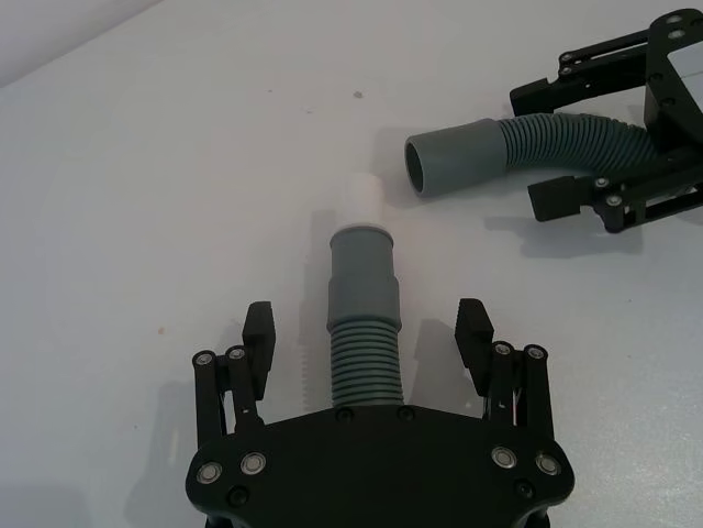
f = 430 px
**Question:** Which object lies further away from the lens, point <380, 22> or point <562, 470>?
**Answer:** Point <380, 22>.

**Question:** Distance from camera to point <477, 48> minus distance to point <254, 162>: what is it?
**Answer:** 5.8 cm.

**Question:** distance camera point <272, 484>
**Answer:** 8.0 cm.

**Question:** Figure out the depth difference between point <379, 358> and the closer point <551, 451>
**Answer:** 4.0 cm.

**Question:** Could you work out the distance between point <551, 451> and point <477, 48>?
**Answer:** 23.2 cm.

